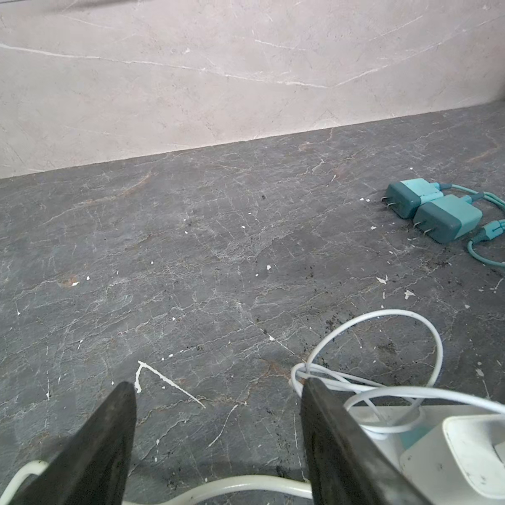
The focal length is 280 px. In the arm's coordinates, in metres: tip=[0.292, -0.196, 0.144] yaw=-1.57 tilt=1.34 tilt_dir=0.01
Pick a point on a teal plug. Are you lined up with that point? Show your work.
Teal plug: pixel (447, 216)
Going straight down, the gripper lands at: (230, 488)
Error right in the picture ≈ 0.240 m
Error up in the picture ≈ 0.200 m
Picture right, in the arm's axes = (cos(yaw), sin(yaw)) = (cos(-1.57), sin(-1.57)) = (0.001, -1.000)
Picture up, in the arm's axes = (-sin(yaw), cos(yaw)) = (1.000, 0.001)
Move = error right × picture right + error up × picture up = 0.240 × (0.001, -1.000) + 0.200 × (1.000, 0.001) = (0.200, -0.240) m
New position = tip + move = (0.292, -0.196) + (0.200, -0.240) = (0.492, -0.436) m
Distance to move = √(0.200² + (-0.240)²) = 0.312 m
Lined up (within 0.02 m)? 0.312 ≥ 0.02, so no
